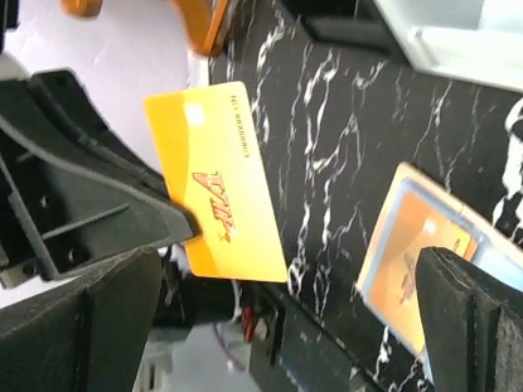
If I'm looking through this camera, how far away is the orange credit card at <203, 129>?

Approximately 0.201 metres

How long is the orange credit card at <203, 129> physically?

Approximately 0.083 metres

